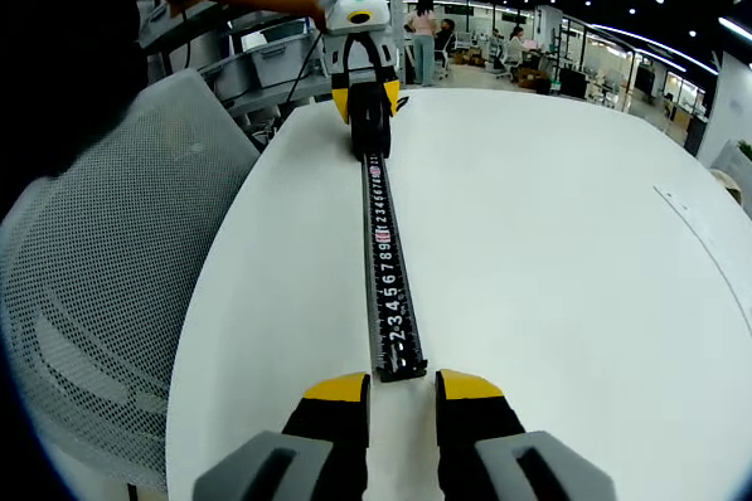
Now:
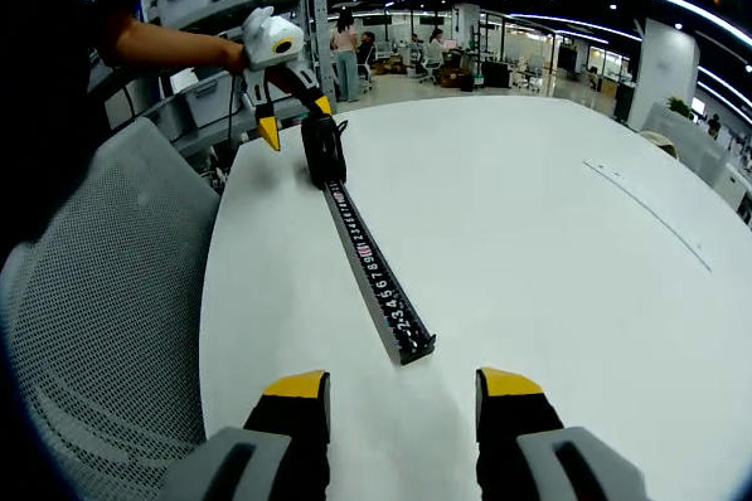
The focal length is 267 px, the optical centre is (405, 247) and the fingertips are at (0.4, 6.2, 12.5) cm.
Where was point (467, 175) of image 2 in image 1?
[526, 174]
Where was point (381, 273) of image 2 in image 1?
[392, 266]
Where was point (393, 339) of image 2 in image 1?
[379, 350]
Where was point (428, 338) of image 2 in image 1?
[420, 361]
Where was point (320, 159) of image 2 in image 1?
[362, 127]
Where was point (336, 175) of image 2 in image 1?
[379, 148]
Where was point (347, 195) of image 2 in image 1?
[384, 171]
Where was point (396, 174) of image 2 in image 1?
[446, 158]
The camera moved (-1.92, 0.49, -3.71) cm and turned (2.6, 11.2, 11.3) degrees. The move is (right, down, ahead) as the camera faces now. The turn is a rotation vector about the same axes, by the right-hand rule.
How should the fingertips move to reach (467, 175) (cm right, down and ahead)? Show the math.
Same point in image 1: (526, 174)
Lens distortion: too large to triangulate
Depth by eye ≈ 33.2 cm
Right of the camera ≈ 8.2 cm
Down from the camera ≈ -9.4 cm
Offset = (right, down, depth) − fingertips = (8.2, -9.4, 33.2) − (0.4, 6.2, 12.5) = (7.8, -15.6, 20.7) cm
Would closing now pinch that exact spot? no
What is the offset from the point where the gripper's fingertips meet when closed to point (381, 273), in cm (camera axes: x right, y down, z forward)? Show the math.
Same point in image 1: (392, 266)
Lens distortion: small
Without the rotation = (392, 266) rotated by (-2.6, -11.2, -11.3) degrees = (344, 286)
Parallax in x = 344 − 381 = -37 px
Pixels from centre = 344 − 405 = -61 px
Depth = (focal length × move right − pixels from centre × move ahead) ÷ parallax = (267 × (-1.92) − (-61) × (-3.71)) ÷ (-37) = (-512.64 − 226.31) ÷ (-37) = -738.95 ÷ (-37) = 20.0 cm
Right of the camera = (x − centre x) × depth ÷ focal length = (381 − 405) × 20.0 ÷ 267 = -1.8 cm
Down from the camera = (y − centre y) × depth ÷ focal length = (273 − 247) × 20.0 ÷ 267 = 1.9 cm
Offset = (right, down, depth) − fingertips = (-1.8, 1.9, 20.0) − (0.4, 6.2, 12.5) = (-2.2, -4.3, 7.5) cm
Would closing now pinch that exact spot? no
